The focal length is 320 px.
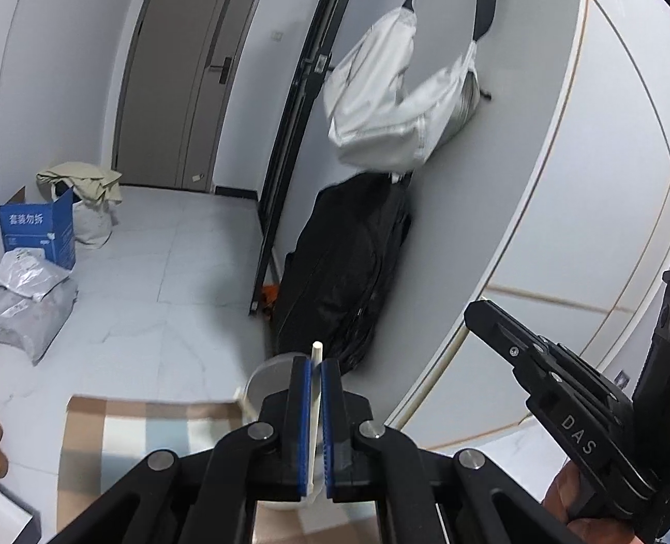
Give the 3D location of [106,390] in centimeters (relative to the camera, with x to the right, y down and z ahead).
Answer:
(-69.3, 35.3, 73.7)

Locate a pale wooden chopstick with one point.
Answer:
(315,351)

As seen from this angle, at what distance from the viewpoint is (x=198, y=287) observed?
133.4 cm

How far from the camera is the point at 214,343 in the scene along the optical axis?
3.570 feet

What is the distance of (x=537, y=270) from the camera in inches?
18.95

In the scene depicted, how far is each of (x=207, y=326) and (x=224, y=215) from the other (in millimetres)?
1142

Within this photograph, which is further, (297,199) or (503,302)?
(297,199)

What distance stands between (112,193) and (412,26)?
1467 millimetres

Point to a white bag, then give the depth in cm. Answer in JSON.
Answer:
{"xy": [396, 109], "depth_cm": 39.6}

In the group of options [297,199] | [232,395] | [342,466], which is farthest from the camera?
[297,199]

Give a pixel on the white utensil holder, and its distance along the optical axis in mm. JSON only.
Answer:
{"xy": [265, 378], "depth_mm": 306}

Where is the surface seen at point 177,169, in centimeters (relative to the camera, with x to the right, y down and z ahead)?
(-122.4, -82.8, 220.0)

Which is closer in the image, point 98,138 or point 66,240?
point 66,240

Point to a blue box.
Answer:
(38,232)

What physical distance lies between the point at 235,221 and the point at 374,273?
1709mm

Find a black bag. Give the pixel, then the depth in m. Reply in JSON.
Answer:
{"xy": [344, 269], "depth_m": 0.556}

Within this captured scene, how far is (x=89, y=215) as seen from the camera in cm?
116.7

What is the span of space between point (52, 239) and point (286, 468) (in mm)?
1349

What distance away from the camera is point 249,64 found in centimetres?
193.4

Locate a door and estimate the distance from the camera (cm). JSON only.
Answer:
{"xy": [190, 73], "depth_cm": 183.1}

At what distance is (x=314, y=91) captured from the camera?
2.881ft

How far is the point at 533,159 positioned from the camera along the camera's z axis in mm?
355

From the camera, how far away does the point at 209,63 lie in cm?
183.8
